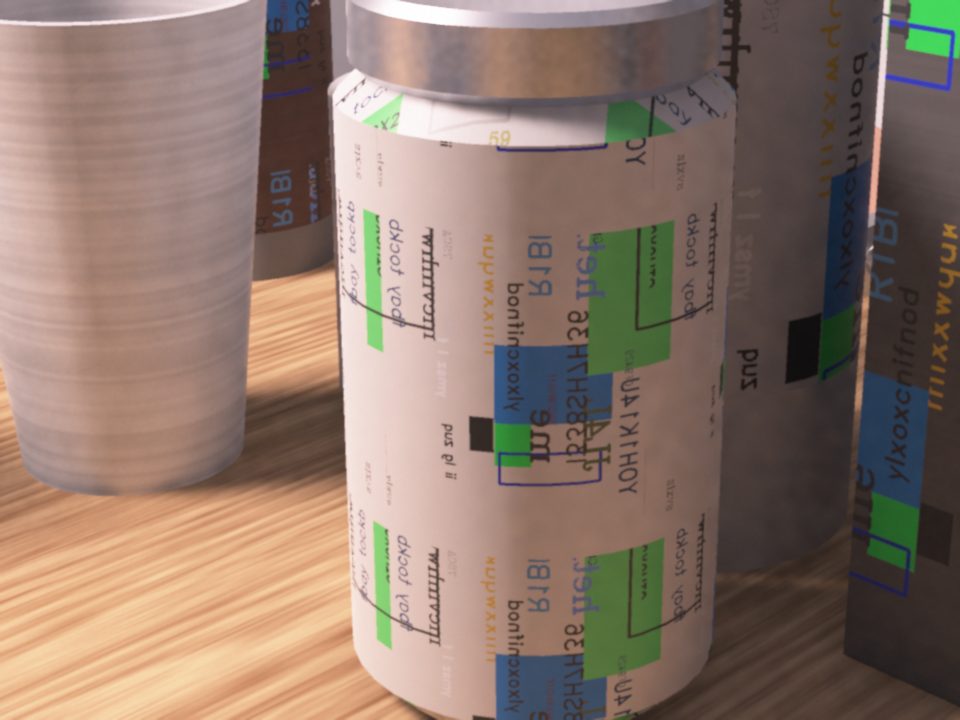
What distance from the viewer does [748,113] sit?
36.6 centimetres

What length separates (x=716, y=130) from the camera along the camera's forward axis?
0.314m

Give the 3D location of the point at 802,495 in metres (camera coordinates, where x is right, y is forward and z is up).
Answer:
(0.069, 0.404, -0.029)

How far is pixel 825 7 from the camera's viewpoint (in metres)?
0.364

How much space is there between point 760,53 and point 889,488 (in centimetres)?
8.6

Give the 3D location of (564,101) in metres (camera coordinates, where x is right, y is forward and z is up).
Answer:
(0.013, 0.299, 0.041)

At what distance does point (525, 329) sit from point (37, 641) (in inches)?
5.23

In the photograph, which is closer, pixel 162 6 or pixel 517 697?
pixel 517 697

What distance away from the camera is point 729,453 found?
0.392 m

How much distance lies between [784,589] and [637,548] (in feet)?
0.254

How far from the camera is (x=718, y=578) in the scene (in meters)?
0.400

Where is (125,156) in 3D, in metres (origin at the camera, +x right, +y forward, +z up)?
(-0.075, 0.402, 0.043)

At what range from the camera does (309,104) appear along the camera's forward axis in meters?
0.569

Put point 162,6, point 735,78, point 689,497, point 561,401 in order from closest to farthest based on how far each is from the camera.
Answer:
point 561,401, point 689,497, point 735,78, point 162,6

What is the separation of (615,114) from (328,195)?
29.4 centimetres

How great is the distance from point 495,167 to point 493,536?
65 millimetres

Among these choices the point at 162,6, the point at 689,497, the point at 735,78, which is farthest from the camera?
the point at 162,6

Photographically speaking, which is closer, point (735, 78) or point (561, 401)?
point (561, 401)

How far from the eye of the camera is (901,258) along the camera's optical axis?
33.5 centimetres

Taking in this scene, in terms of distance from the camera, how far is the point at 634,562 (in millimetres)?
330

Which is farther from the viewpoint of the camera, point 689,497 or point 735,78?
point 735,78

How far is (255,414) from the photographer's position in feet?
1.585

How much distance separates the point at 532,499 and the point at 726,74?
0.316 feet
